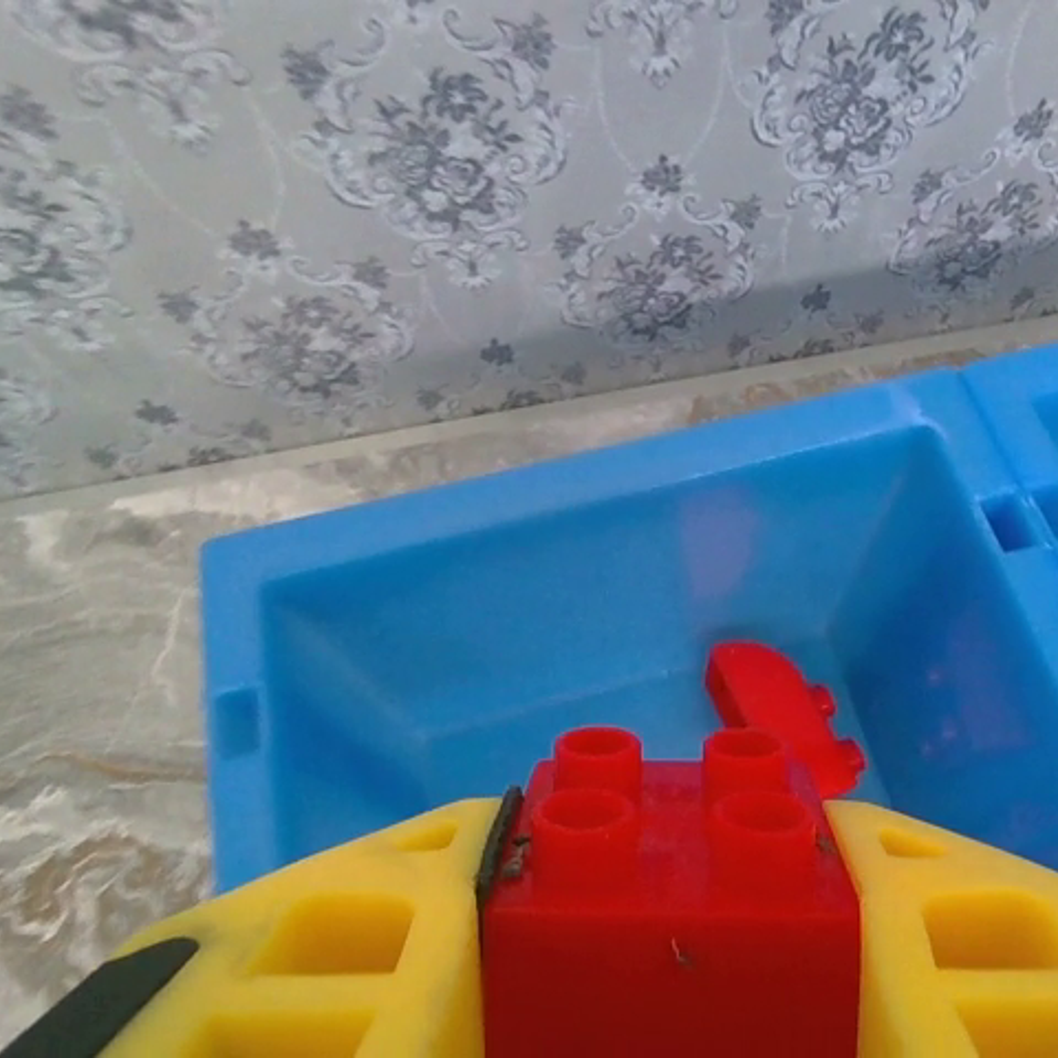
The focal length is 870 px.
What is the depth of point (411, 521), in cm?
16.1
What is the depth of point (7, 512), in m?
0.289
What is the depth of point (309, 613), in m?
0.166
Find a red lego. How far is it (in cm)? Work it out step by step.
Location: (671, 913)
Endpoints: (490, 892), (854, 892)
Apparent size = 854 − 490 = 364 px
True size ≈ 3.0 cm
Distance = focal length × true size / apparent size = 870 × 3.0 / 364 = 7.2 cm
